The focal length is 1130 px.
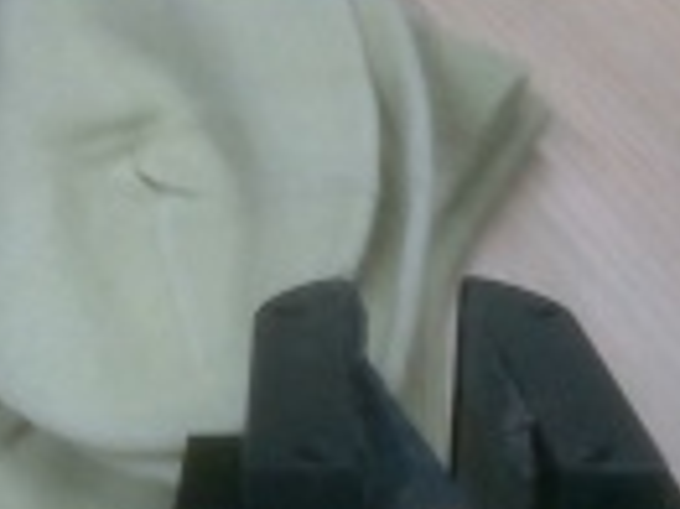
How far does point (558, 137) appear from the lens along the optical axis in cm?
17.4

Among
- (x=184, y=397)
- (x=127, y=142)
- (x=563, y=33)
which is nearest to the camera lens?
(x=184, y=397)

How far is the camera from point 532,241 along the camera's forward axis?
0.543 ft

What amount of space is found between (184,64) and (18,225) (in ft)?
0.107

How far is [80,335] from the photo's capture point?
0.488 ft

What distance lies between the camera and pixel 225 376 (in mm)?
136

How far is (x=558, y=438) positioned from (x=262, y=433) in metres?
0.019

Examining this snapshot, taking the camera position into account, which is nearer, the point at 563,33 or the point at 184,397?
the point at 184,397

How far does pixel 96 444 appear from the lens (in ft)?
0.456

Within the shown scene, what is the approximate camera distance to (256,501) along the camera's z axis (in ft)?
0.234

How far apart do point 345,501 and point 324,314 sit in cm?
2.2

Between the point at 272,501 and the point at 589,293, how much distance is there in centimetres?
9.8

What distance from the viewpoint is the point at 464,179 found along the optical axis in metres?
0.165

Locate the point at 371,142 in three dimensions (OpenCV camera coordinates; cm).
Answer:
(0.4, -1.4, 14.3)

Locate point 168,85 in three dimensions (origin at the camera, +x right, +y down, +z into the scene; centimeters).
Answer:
(-2.5, -2.4, 16.2)

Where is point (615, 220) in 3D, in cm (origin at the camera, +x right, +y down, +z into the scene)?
(4.0, -0.5, 16.6)

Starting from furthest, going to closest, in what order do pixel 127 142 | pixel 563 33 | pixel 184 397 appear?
pixel 563 33 > pixel 127 142 > pixel 184 397

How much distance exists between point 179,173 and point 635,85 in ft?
0.240

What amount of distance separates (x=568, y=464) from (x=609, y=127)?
11.3 cm

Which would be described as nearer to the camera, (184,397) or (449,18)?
(184,397)

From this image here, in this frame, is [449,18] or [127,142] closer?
[127,142]

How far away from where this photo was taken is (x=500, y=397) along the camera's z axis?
8.2 centimetres

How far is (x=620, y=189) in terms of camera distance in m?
0.169
